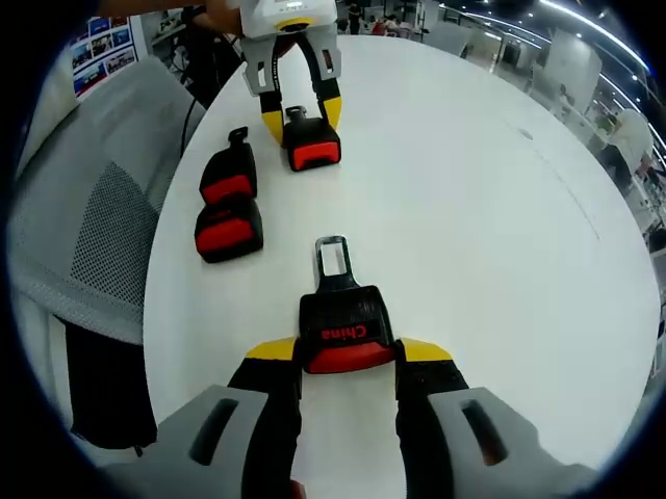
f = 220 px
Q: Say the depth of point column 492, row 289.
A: 15 centimeters
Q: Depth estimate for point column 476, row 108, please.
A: 32 centimeters
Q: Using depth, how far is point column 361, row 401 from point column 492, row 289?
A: 13 centimeters
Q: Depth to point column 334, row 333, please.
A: 11 centimeters
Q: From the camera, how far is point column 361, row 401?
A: 11 centimeters
